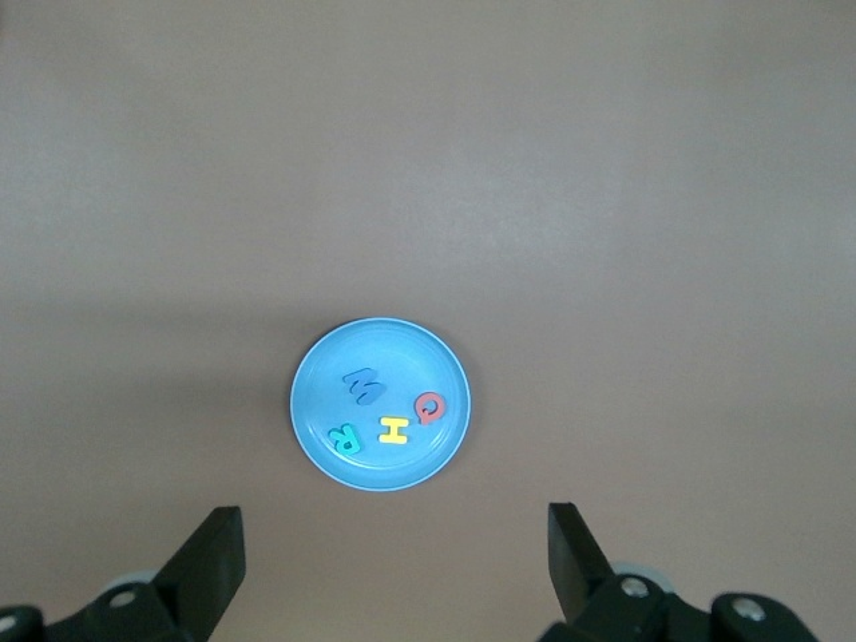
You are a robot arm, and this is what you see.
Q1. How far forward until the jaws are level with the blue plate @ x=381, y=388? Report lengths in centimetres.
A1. ~41.7 cm.

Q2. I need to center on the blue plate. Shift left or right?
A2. Left.

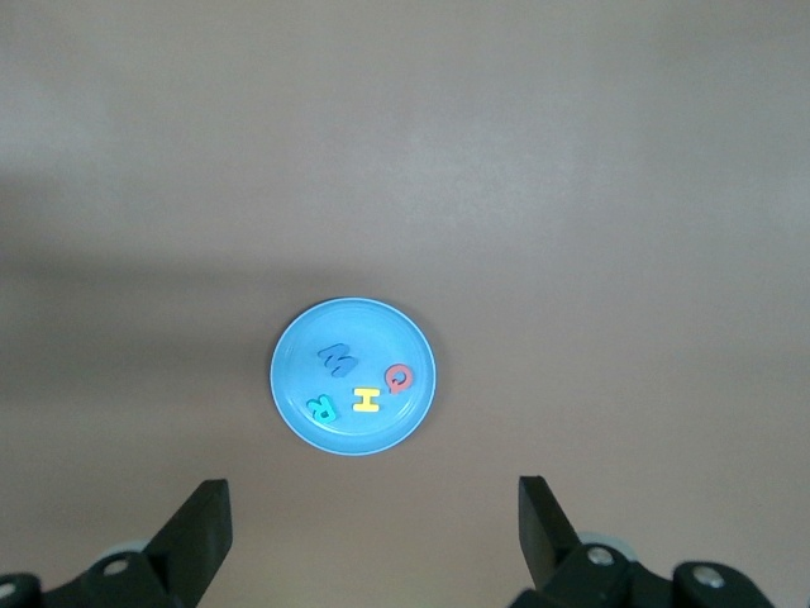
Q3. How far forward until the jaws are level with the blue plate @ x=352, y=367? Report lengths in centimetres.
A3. ~43.5 cm.

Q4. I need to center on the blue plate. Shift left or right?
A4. Left.

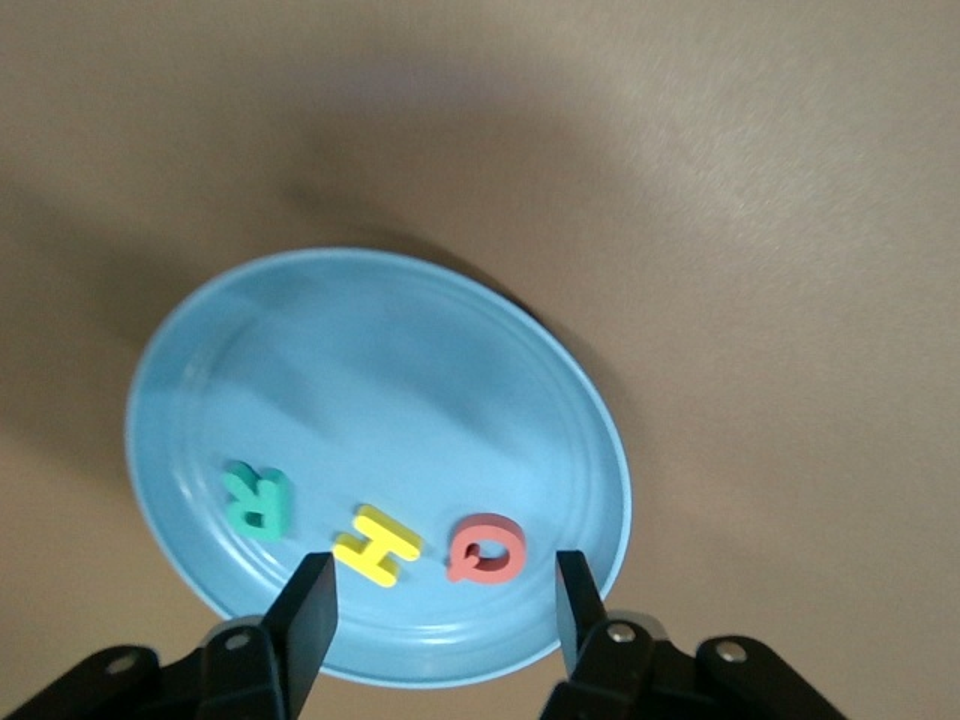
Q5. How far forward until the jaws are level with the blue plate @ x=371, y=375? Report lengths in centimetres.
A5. ~6.5 cm.

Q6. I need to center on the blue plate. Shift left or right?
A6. Left.

